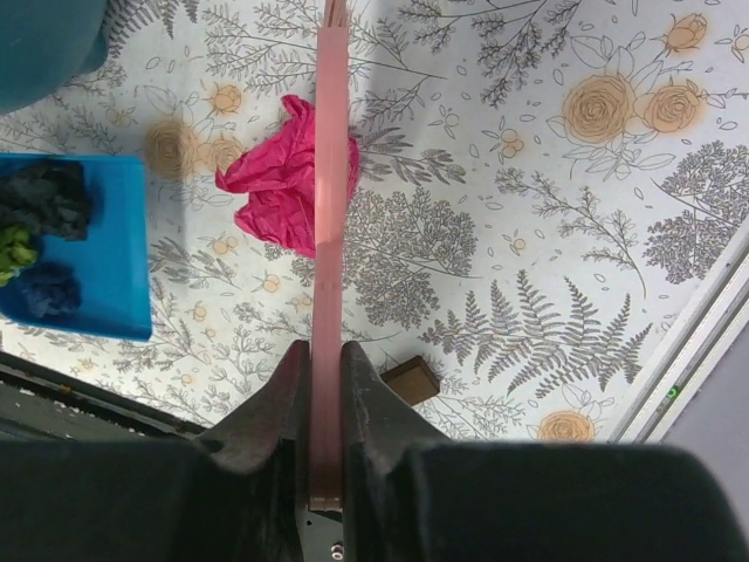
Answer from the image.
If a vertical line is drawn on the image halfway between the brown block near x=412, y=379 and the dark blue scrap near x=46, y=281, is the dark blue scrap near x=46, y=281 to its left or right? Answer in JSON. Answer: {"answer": "left"}
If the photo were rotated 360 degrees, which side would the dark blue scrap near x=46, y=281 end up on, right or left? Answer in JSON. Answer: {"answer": "left"}
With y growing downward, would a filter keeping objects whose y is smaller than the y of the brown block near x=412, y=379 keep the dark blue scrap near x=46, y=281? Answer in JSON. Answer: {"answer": "yes"}
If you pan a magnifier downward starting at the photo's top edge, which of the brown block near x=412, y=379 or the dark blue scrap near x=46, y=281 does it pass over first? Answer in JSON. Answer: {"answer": "the dark blue scrap"}
